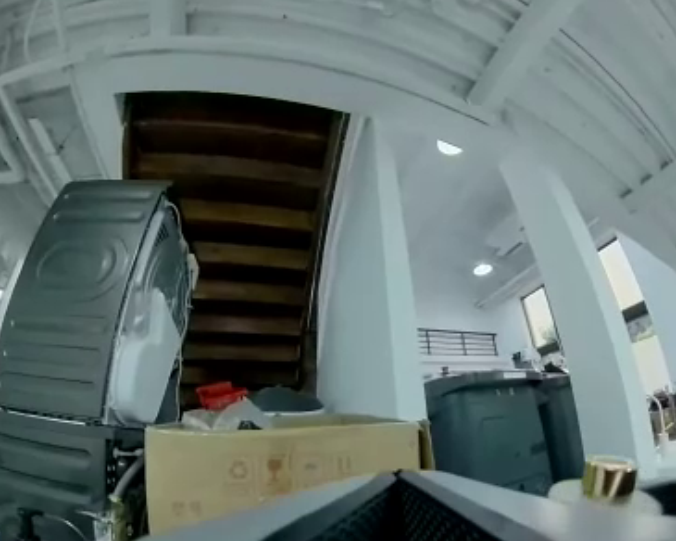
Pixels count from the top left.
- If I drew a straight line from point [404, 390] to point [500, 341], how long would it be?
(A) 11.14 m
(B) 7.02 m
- B
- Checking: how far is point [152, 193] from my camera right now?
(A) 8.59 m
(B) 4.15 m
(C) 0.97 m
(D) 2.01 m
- C
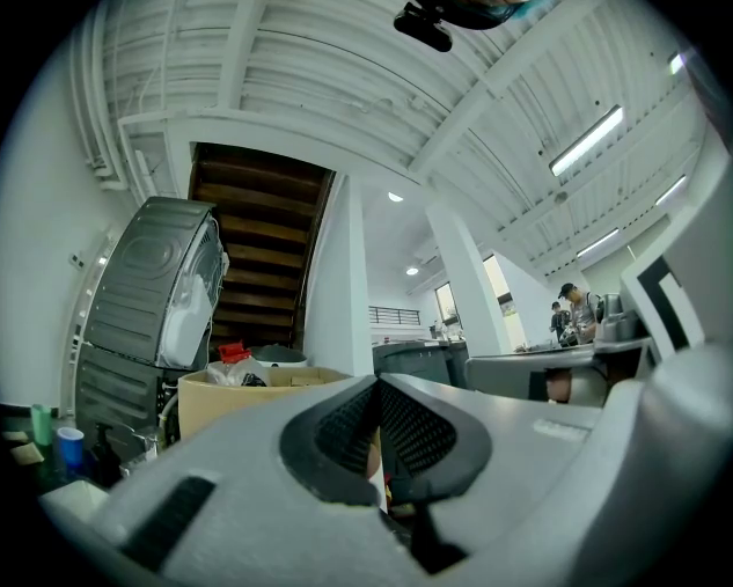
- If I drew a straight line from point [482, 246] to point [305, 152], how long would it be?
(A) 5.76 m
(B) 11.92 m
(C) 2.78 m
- A
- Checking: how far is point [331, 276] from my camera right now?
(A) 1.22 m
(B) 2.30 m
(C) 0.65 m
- A
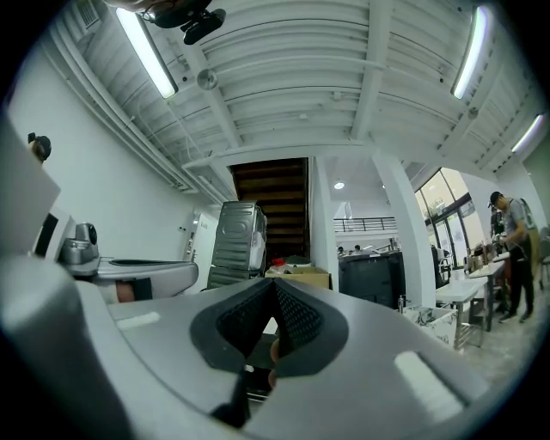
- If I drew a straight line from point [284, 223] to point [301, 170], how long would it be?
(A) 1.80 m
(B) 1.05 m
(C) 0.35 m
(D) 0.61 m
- B
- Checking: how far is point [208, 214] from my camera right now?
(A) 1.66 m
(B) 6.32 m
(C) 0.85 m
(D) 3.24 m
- D
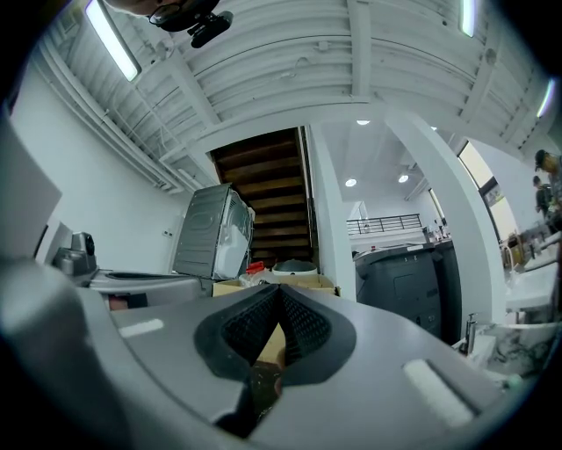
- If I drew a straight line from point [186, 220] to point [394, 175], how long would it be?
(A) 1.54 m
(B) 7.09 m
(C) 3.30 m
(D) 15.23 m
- B
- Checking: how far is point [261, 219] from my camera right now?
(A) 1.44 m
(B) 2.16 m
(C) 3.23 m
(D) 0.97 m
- B
